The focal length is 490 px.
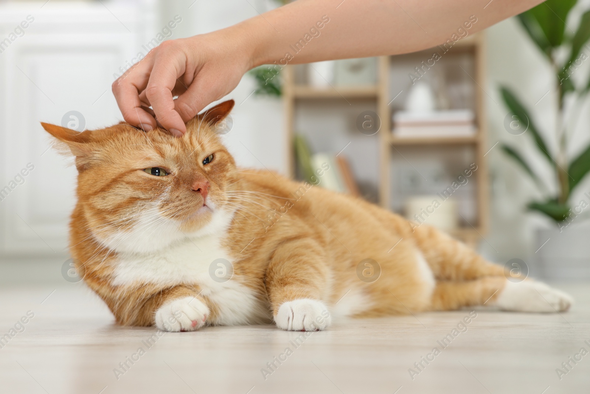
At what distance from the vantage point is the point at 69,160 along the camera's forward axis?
1.43 meters

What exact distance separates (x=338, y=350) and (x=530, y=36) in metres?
3.08

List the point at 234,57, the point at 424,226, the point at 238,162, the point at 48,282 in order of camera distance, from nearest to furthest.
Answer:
the point at 234,57 < the point at 238,162 < the point at 424,226 < the point at 48,282

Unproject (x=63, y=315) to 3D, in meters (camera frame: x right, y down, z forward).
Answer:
(-0.83, 0.43, 1.76)

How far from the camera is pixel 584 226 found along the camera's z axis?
3408mm

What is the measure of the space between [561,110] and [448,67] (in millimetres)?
879

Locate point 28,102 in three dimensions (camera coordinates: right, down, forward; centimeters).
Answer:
(-211, -74, 386)

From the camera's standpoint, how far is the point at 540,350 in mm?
1005

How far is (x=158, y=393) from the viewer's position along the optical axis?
2.50ft

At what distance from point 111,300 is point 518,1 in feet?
4.69

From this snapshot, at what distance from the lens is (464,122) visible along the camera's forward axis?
3412mm

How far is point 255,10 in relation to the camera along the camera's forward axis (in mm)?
3996

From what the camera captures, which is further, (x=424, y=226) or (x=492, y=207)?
(x=492, y=207)

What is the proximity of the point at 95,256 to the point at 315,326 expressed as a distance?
0.65m

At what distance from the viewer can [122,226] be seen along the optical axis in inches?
50.9

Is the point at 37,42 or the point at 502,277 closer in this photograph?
the point at 502,277

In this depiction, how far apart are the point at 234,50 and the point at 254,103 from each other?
2.73m

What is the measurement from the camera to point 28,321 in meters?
1.58

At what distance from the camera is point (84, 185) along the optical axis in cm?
136

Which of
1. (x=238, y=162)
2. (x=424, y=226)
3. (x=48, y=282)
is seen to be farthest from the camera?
(x=48, y=282)

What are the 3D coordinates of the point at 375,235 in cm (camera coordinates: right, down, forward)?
(29, 14, 176)

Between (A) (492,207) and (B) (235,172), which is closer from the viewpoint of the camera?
(B) (235,172)

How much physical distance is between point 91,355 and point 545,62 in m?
3.94
